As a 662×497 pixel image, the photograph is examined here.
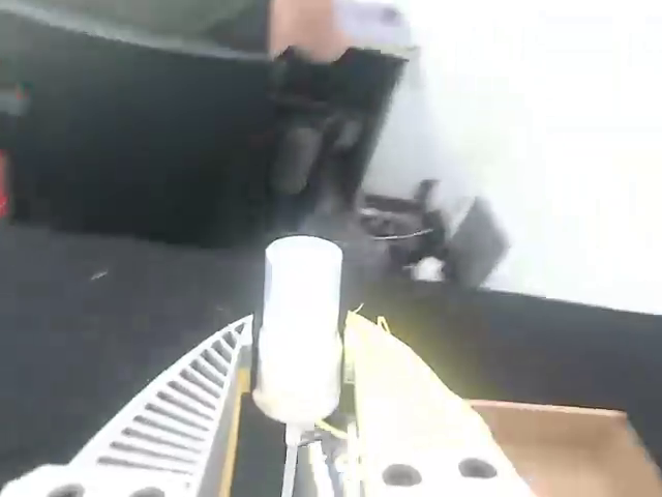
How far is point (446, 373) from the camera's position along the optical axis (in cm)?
47.1

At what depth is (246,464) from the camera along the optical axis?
13.87 inches

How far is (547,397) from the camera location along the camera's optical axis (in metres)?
0.484

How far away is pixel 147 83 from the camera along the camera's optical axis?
2.080 ft

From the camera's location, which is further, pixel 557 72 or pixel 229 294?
pixel 557 72

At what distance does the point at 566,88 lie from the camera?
1021 millimetres

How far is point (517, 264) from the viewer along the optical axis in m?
1.209

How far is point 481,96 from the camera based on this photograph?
1.282 meters

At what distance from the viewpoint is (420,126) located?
4.960 ft

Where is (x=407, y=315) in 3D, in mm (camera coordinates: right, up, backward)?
(97, -81, -521)

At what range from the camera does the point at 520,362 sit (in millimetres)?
509

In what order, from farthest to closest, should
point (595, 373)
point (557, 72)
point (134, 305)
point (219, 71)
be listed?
point (557, 72), point (219, 71), point (595, 373), point (134, 305)

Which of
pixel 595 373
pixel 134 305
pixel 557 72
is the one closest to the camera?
pixel 134 305

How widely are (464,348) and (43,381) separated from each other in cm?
39.3

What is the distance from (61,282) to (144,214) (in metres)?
0.314

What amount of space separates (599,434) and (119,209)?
68.1 cm

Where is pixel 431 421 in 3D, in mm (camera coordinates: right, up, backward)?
(20, -32, -84)

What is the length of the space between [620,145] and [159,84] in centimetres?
83.3

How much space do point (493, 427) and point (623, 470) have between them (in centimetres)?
11.6

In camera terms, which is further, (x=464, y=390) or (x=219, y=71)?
(x=219, y=71)

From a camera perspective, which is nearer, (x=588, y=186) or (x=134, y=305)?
(x=134, y=305)

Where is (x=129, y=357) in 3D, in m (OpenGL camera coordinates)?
(-0.160, -0.098, -0.399)

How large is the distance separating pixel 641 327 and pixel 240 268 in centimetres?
51.4
